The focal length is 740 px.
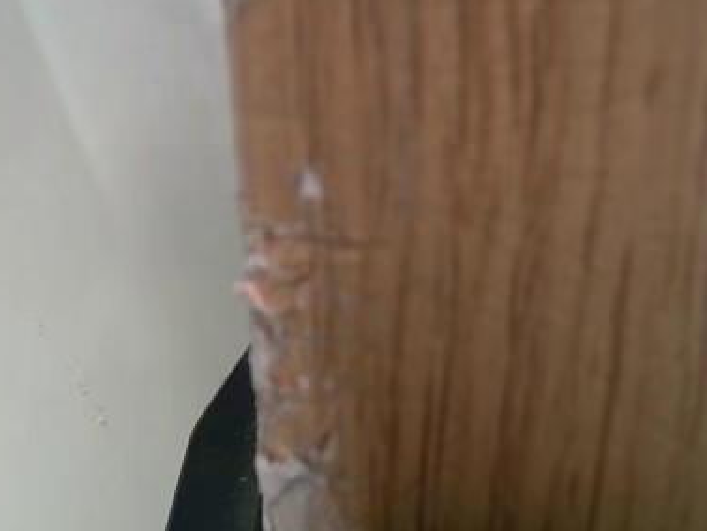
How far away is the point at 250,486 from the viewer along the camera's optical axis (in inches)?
2.69

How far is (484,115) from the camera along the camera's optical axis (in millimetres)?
51

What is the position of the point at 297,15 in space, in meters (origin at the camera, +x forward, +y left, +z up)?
(0.050, 0.004, 0.017)

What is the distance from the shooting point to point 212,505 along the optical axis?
68mm

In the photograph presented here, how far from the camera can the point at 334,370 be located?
59mm

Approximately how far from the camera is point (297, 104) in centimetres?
5.2

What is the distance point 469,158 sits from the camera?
0.169 ft

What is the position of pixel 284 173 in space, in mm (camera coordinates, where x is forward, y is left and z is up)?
(54, 5, 7)

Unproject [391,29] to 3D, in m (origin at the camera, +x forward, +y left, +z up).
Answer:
(0.049, -0.003, 0.016)

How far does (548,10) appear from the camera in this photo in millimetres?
48

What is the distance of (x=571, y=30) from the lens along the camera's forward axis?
48 millimetres

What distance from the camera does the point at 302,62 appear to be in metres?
0.051
